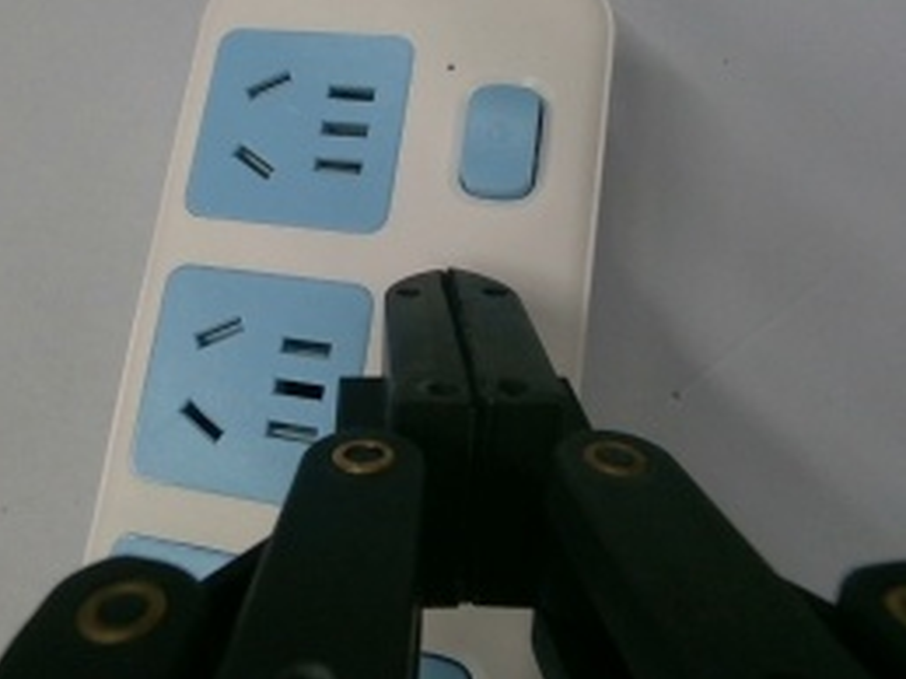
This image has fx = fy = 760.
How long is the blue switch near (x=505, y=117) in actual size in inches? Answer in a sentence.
The estimated length of the blue switch near (x=505, y=117) is 0.7 inches.
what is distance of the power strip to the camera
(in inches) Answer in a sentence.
Looking through the camera, the power strip is about 4.7 inches away.
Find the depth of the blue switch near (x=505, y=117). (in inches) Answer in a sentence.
In this image, the depth of the blue switch near (x=505, y=117) is roughly 4.6 inches.
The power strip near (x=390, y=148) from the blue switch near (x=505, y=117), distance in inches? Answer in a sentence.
Measured point to point, the power strip near (x=390, y=148) and the blue switch near (x=505, y=117) are 0.7 inches apart.
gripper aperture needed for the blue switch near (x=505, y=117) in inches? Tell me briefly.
The blue switch near (x=505, y=117) is roughly 0.4 inches across.
